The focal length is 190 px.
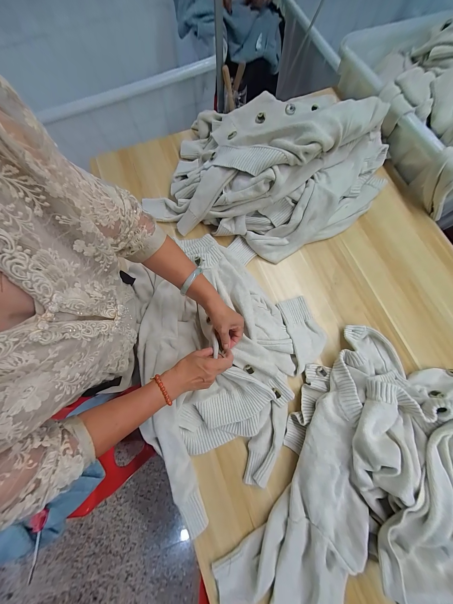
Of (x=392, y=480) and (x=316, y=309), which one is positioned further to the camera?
(x=316, y=309)

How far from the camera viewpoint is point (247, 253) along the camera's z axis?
23.17 inches

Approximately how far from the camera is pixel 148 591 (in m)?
0.945

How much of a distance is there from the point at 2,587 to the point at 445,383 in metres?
2.125

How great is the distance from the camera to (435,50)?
61.4 cm

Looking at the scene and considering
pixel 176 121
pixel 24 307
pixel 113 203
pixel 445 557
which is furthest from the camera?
pixel 176 121

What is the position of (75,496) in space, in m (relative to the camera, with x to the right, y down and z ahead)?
(-0.470, 0.605, 0.590)

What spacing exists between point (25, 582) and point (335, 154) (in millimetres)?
2319

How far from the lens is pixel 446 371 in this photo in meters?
0.492

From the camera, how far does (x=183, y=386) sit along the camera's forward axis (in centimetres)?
37.0

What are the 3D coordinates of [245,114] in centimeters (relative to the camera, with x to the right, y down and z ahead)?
(5.5, -55.2, 55.9)

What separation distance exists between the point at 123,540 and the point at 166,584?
29.7cm

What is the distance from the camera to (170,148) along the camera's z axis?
2.222 feet

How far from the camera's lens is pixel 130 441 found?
108.8 centimetres

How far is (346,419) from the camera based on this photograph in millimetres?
425

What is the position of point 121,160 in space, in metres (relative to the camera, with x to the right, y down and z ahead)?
(-0.370, -0.500, 0.673)

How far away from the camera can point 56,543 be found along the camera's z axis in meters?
0.997

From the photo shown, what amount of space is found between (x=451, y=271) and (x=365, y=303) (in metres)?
0.302

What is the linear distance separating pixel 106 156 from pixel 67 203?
0.668 metres

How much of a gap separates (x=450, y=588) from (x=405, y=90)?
120.4 centimetres

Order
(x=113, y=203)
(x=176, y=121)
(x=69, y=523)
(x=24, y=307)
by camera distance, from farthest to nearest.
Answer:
(x=69, y=523) → (x=176, y=121) → (x=113, y=203) → (x=24, y=307)

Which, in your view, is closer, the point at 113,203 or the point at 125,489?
the point at 113,203
